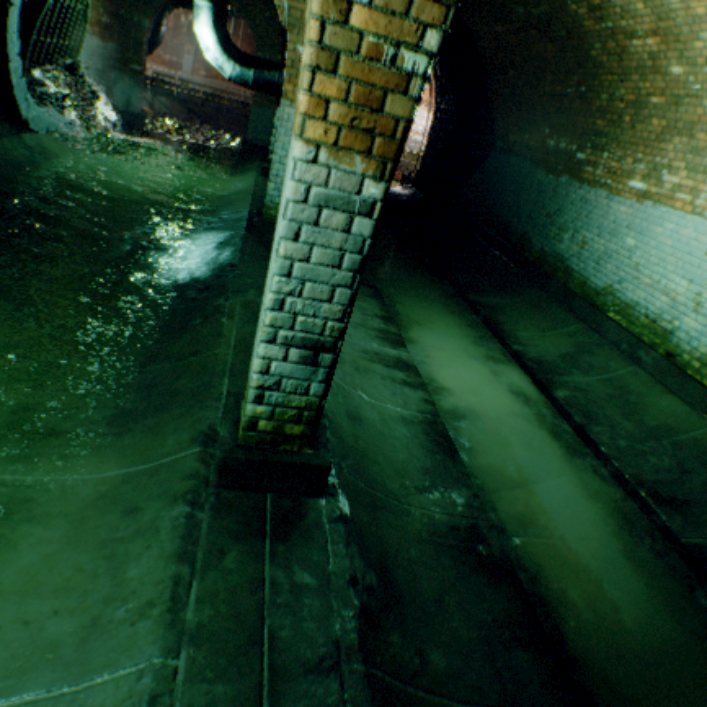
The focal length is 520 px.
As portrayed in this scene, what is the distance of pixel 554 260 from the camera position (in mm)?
8880

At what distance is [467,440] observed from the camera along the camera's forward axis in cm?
494

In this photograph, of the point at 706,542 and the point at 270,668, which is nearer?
the point at 270,668

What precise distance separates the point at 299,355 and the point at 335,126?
3.75 feet

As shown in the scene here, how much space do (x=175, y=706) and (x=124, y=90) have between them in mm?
16461

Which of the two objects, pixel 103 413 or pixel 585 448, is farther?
pixel 585 448

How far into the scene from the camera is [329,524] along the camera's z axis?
2.92 metres

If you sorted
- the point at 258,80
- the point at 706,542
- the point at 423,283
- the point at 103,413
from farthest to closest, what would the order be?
the point at 258,80 > the point at 423,283 > the point at 706,542 > the point at 103,413

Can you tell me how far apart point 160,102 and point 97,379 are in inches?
1047

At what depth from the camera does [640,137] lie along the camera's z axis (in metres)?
7.05

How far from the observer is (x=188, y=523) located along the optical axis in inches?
106

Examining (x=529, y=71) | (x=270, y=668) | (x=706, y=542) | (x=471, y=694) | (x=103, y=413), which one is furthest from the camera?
(x=529, y=71)

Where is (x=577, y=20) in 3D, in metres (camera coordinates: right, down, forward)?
(3.34, -4.99, 7.35)

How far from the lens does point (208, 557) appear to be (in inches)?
100

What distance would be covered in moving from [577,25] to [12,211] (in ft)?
27.8

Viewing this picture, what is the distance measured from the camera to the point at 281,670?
7.17ft

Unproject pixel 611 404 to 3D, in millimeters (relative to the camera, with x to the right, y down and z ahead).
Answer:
(2964, 556, 6012)

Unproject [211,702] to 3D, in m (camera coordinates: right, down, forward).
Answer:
(-0.51, 1.26, 2.02)

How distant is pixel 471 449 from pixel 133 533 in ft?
9.85

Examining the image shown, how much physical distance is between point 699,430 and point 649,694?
128 inches

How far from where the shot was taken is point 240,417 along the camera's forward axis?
3161mm

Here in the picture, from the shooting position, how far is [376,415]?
178 inches

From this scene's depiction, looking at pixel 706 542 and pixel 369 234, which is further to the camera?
pixel 706 542
